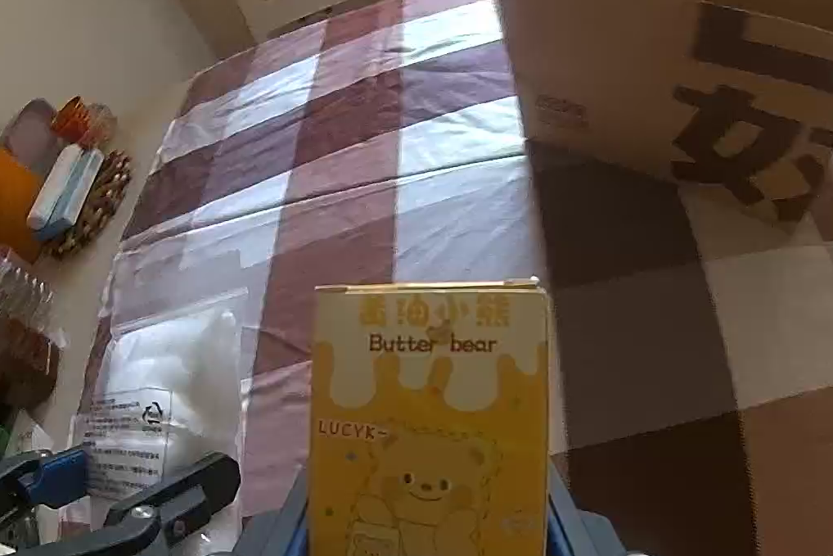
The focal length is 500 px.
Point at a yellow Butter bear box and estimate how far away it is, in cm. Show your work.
Location: (428, 472)
Opposite edges: (307, 473), (546, 481)
Span in the image = sqrt((546 - 307)**2 + (481 - 473)**2) = 239 px
Real span ~ 4.6 cm
Depth = focal length * real span / span in the image = 500 * 4.6 / 239 = 9.6 cm
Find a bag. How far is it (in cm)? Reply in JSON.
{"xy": [166, 391], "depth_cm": 14.9}
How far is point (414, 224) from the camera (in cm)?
37.3
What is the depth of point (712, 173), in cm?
28.8
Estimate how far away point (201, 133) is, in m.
0.53
